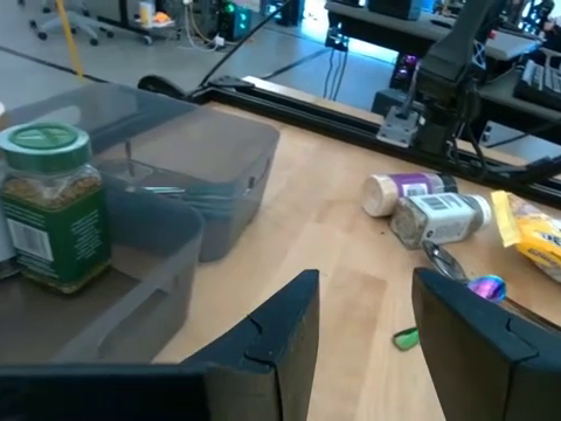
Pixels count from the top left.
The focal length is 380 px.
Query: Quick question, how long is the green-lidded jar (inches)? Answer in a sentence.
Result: I'd put the green-lidded jar at 4.4 inches.
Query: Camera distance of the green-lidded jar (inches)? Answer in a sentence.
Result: The camera is 8.5 inches from the green-lidded jar.
